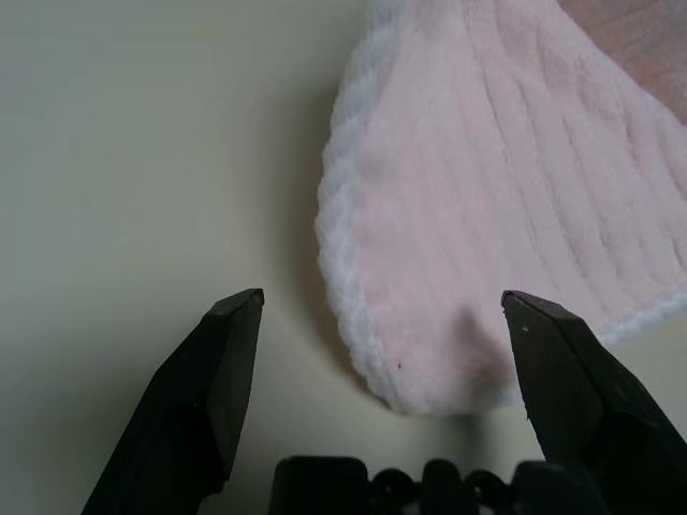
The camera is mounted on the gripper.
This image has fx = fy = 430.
<question>From where this photo was taken, how far away is the point at (224,410)? Answer in a sentence.</question>
<answer>The camera sees the point at (224,410) at a depth of 9 centimeters.</answer>
<question>Please determine whether the point at (558,317) is closer to the camera than the point at (360,422). (Y/N)</question>
<answer>Y.</answer>
<question>Find the distance between the point at (546,441) and the camera. Answer in a sentence.</question>
<answer>Relative to the camera, the point at (546,441) sits at a depth of 9 centimeters.</answer>
<question>Estimate depth: the point at (71,47). Answer in a sentence.</question>
<answer>Relative to the camera, the point at (71,47) sits at a depth of 18 centimeters.</answer>
<question>What's the z-distance of the point at (41,364) from the camera? Answer in a sentence.</question>
<answer>The camera sees the point at (41,364) at a depth of 10 centimeters.</answer>
